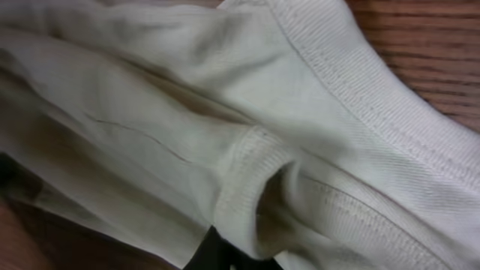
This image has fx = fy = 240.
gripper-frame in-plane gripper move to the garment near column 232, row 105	Left: 0.2 centimeters, then up: 4.4 centimeters
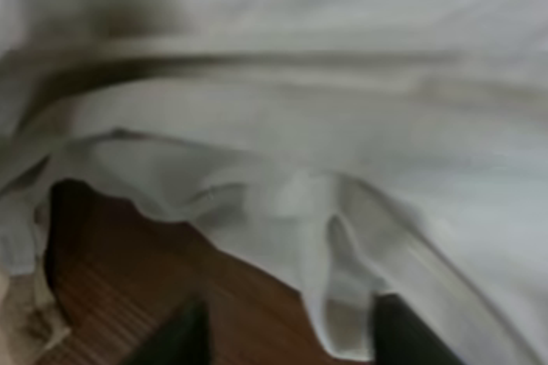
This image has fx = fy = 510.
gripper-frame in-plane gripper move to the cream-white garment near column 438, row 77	Right: 3.5 centimeters, then up: 2.8 centimeters
